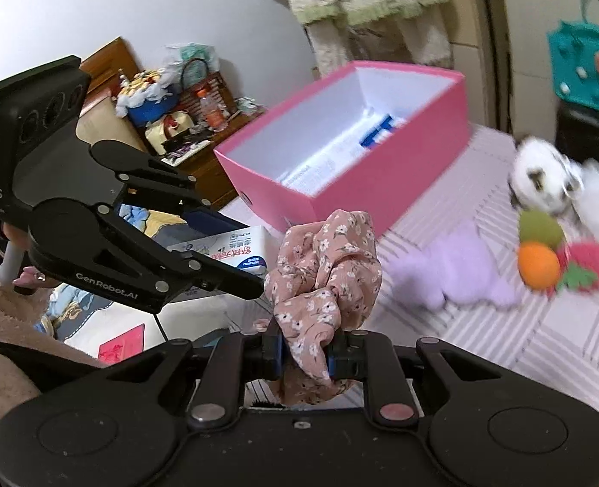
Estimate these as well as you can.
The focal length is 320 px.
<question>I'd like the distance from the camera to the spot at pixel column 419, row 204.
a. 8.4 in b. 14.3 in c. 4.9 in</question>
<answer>b. 14.3 in</answer>
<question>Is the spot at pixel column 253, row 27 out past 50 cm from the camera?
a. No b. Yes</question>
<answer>b. Yes</answer>
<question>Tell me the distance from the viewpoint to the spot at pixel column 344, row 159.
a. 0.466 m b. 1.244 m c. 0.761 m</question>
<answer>a. 0.466 m</answer>
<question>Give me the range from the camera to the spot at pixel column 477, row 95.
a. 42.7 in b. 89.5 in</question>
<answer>a. 42.7 in</answer>
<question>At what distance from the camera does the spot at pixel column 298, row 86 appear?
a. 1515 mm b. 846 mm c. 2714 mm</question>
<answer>a. 1515 mm</answer>
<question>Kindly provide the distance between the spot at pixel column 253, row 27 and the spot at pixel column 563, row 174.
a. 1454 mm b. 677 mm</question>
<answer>a. 1454 mm</answer>
